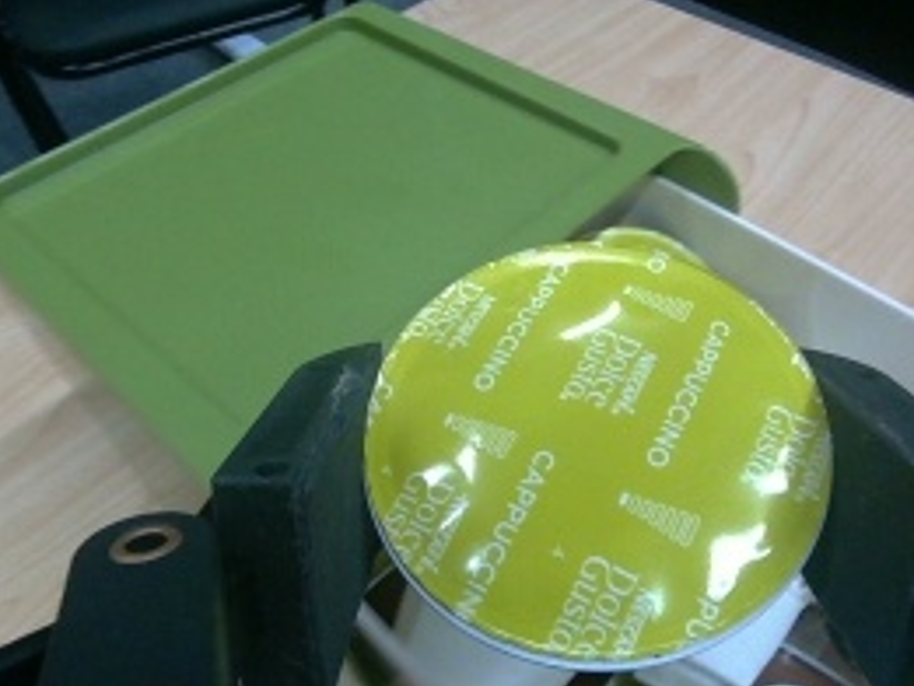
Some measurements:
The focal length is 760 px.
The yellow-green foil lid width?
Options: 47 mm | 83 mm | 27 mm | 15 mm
47 mm
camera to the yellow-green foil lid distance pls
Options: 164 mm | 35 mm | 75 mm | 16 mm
75 mm
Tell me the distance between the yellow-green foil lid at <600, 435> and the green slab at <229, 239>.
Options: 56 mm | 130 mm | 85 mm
130 mm
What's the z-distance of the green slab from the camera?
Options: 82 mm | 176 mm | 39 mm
176 mm
